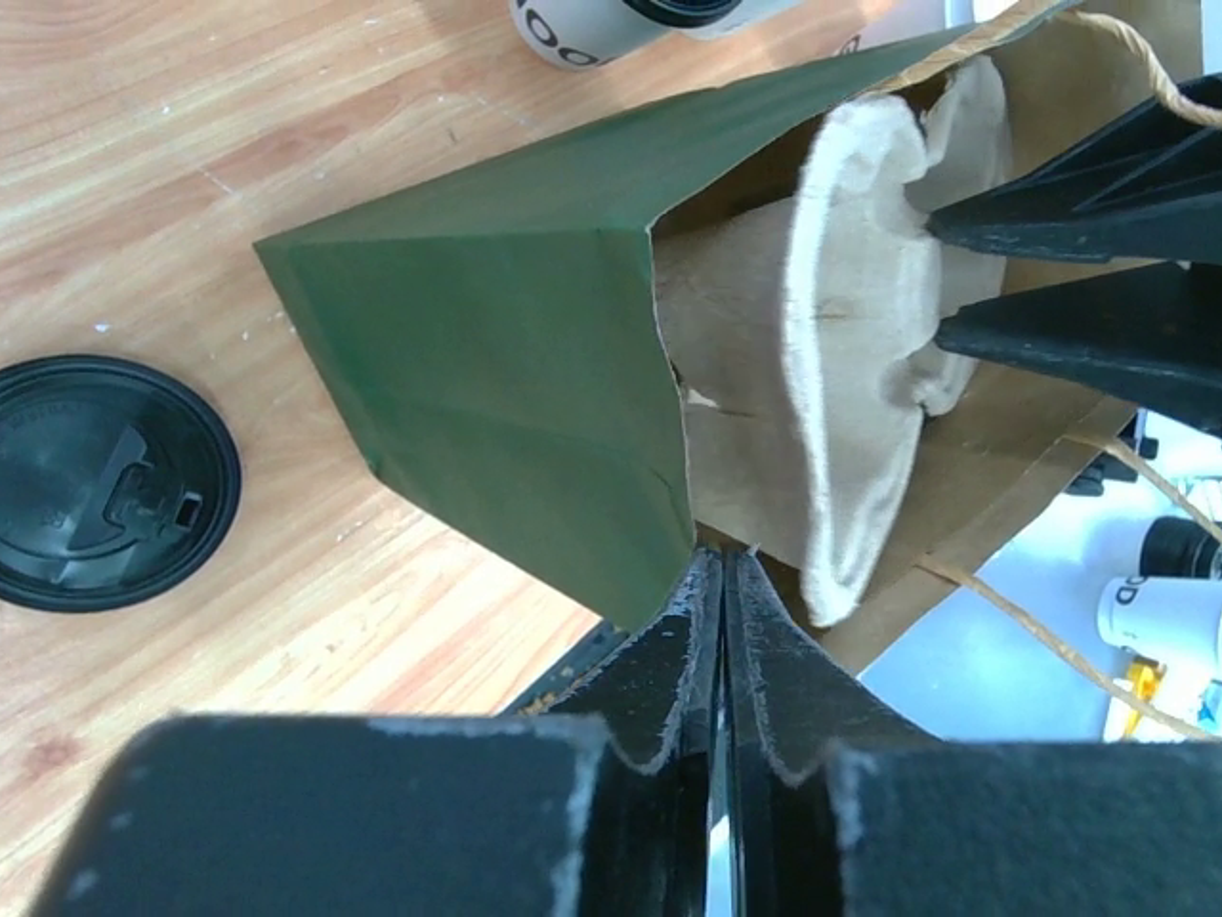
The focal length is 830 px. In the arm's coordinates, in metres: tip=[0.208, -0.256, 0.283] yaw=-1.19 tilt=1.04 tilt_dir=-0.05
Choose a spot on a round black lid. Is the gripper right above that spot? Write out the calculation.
Round black lid: at (77, 476)
Where the gripper would land: (491, 525)
Gap right in the image ~ -0.107 m
Gap up in the image ~ 0.014 m
Image right, in the arm's axes = (cos(yaw), sin(yaw)) = (cos(-1.19), sin(-1.19)) = (0.372, -0.928)
Image up, in the arm's axes = (-sin(yaw), cos(yaw)) = (0.928, 0.372)
Move = gap right * image right + gap up * image up = -0.107 * (0.372, -0.928) + 0.014 * (0.928, 0.372) = (-0.027, 0.105) m
Goal = tip + move = (0.208, -0.256) + (-0.027, 0.105) = (0.181, -0.151) m
Distance to move = sqrt((-0.027)**2 + 0.105**2) = 0.108 m
Lined up (within 0.02 m)? 0.108 >= 0.02, so no
